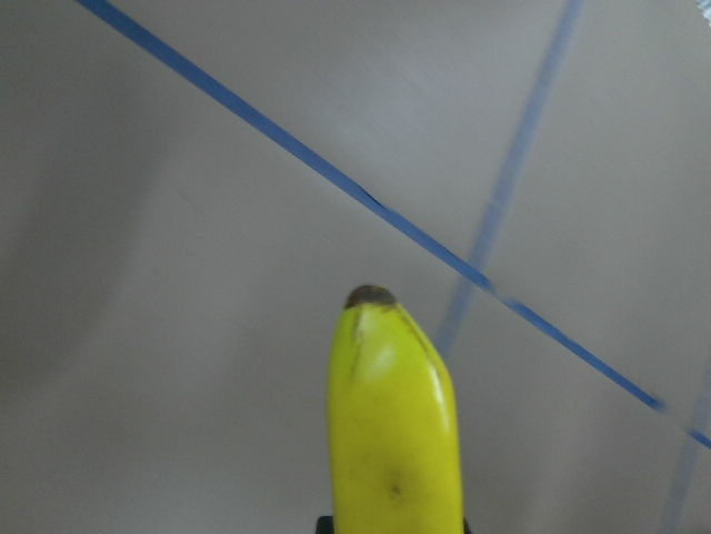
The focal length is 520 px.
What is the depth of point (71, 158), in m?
0.27
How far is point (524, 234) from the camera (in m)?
0.45
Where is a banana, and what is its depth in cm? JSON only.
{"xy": [393, 442], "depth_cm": 11.9}
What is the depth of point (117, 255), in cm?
28.1
